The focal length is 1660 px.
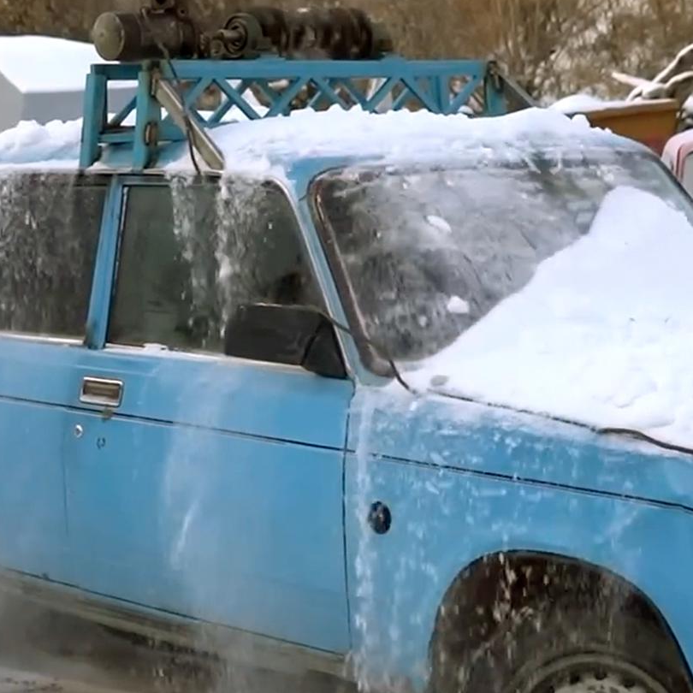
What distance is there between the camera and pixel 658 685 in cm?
384

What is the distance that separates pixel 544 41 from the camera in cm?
2294

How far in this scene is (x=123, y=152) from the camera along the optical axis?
5.16 meters

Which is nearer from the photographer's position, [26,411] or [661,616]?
[661,616]

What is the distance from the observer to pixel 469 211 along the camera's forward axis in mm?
4683

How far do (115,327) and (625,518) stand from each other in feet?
6.13

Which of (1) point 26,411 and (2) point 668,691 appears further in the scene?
(1) point 26,411

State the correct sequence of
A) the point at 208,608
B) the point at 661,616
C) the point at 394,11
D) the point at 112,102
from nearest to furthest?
the point at 661,616 < the point at 208,608 < the point at 112,102 < the point at 394,11

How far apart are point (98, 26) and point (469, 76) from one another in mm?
1414

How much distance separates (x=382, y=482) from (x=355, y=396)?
242 millimetres

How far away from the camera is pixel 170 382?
15.5 ft

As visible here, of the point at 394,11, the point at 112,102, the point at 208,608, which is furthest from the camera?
the point at 394,11

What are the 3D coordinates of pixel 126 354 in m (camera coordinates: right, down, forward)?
(-0.65, 0.02, 4.92)

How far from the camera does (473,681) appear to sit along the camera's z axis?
13.5 feet

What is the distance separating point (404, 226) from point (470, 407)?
69cm

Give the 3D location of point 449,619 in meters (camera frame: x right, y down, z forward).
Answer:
(0.26, 0.69, 4.16)

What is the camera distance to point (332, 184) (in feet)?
15.1

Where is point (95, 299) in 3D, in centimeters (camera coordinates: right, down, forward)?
(-77, -14, 506)

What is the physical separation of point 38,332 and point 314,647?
1.47 meters

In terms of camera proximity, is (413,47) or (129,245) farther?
(413,47)

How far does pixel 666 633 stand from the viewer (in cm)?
384

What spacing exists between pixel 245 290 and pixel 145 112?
701mm

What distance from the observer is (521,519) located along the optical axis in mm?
3951
